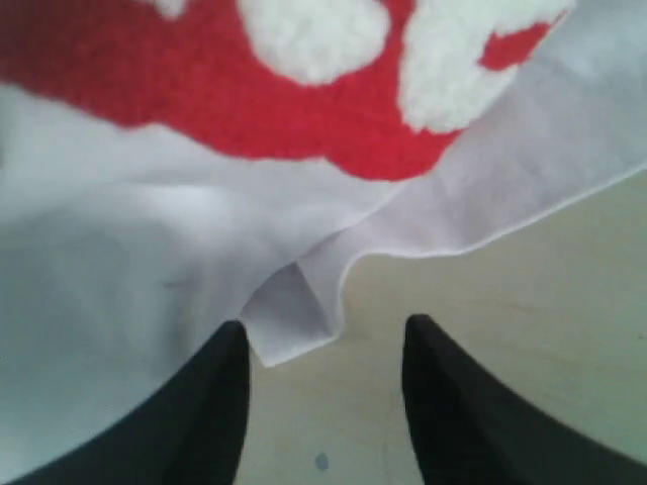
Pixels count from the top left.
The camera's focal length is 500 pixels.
The cloth near (264, 236) sits 3.6 cm from the gripper's fingertips.
